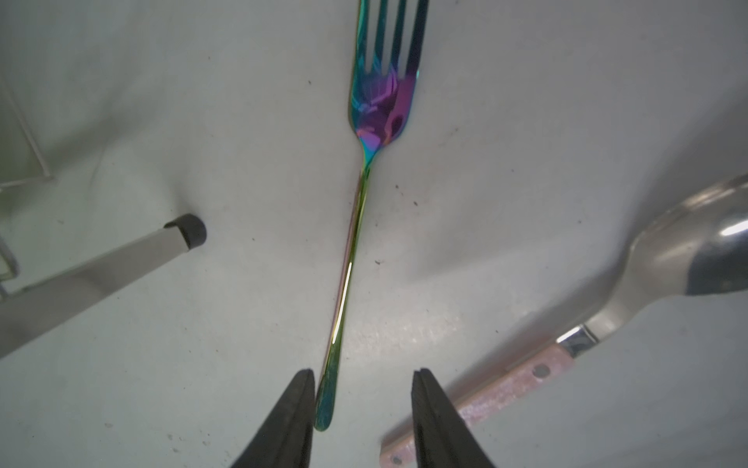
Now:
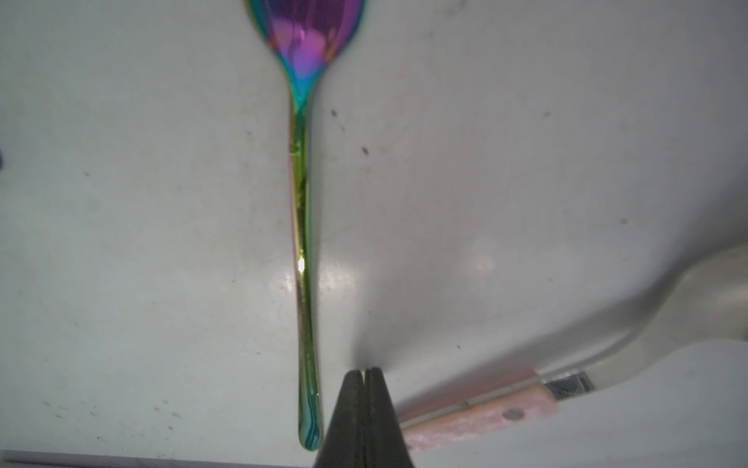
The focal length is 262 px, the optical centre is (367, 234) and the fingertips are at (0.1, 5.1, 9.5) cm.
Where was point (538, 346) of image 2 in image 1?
[546, 317]
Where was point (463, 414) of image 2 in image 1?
[503, 378]
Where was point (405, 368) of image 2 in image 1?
[448, 357]
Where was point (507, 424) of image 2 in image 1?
[537, 382]
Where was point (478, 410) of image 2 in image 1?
[514, 371]
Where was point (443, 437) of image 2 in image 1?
[489, 405]
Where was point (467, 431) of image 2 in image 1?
[508, 395]
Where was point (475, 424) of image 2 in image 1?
[513, 387]
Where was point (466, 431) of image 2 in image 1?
[507, 396]
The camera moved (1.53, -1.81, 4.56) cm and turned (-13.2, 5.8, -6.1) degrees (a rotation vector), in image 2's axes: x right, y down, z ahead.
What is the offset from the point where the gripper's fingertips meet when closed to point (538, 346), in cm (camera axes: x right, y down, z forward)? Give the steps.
In image 1: (546, 317)
Lens distortion: small
With the camera's turn undone = (546, 317) rotated by (13.2, -5.8, 6.1) degrees = (496, 266)
Parallax in y = 266 − 346 = -80 px
Pixels from centre = 266 − 234 = 32 px
Depth = (focal length × move down − pixels from centre × move ahead) / parallax = (262 × (-1.81) − 32 × 4.56) / (-80) = (-474.22 − 145.92) / (-80) = -620.14 / (-80) = 7.8 cm
Right of the camera ≈ 5.1 cm
Down from the camera ≈ 3.1 cm
Offset = (right, down, depth) − fingertips = (5.1, 3.1, 7.8) − (0.1, 5.1, 9.5) = (5.0, -2.0, -1.7) cm
Would the fingertips close on that exact spot? no
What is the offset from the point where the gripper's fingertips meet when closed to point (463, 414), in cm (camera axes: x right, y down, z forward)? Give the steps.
In image 1: (503, 378)
Lens distortion: small
With the camera's turn undone = (503, 378) rotated by (13.2, -5.8, 6.1) degrees = (449, 313)
Parallax in y = 313 − 414 = -101 px
Pixels from centre = 313 − 234 = 79 px
Depth = (focal length × move down − pixels from centre × move ahead) / parallax = (262 × (-1.81) − 79 × 4.56) / (-101) = (-474.22 − 360.24) / (-101) = -834.46 / (-101) = 8.3 cm
Right of the camera ≈ 3.1 cm
Down from the camera ≈ 5.3 cm
Offset = (right, down, depth) − fingertips = (3.1, 5.3, 8.3) − (0.1, 5.1, 9.5) = (3.0, 0.2, -1.2) cm
Would the fingertips close on that exact spot? maybe
